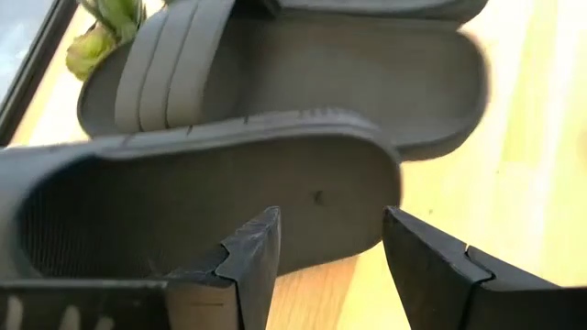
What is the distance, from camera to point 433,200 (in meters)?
0.303

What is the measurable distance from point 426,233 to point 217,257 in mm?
56

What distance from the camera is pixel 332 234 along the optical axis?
15.3cm

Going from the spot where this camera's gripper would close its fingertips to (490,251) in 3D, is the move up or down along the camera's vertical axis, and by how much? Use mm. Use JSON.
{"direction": "down", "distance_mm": 61}

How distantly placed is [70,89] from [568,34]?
0.637 metres

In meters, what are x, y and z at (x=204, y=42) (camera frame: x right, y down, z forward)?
(-0.044, -0.060, 0.141)

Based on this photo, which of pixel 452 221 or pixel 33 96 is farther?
pixel 33 96

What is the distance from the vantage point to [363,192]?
0.134m

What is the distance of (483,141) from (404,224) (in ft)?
0.909

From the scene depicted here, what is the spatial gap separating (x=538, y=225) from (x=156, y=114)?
34.1 cm

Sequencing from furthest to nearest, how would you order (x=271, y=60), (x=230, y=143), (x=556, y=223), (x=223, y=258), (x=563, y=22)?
(x=563, y=22)
(x=556, y=223)
(x=271, y=60)
(x=230, y=143)
(x=223, y=258)

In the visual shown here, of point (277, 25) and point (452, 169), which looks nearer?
point (277, 25)

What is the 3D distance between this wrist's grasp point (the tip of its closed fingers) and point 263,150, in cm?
3.6

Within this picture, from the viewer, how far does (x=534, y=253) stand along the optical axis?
0.277m

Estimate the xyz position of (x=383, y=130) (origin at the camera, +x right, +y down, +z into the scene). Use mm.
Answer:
(44, -19, 150)

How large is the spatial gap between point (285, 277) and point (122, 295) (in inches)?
11.58

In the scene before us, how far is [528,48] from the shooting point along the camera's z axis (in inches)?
12.70

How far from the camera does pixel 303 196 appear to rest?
0.450 ft

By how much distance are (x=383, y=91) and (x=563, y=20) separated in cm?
32.1

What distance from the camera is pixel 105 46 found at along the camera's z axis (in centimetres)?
33.0

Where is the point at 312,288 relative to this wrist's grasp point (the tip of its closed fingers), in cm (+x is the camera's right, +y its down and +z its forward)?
(0.6, 10.4, 19.4)

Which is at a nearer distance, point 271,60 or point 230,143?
point 230,143

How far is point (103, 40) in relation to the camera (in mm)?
330

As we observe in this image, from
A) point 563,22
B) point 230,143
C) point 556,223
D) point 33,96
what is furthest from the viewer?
point 33,96

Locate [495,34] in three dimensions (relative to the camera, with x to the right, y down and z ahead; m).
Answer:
(0.226, -0.152, 0.332)

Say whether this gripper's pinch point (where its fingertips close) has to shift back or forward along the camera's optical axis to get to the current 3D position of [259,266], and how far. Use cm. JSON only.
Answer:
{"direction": "back", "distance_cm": 3.4}

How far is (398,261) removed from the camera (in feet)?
0.302
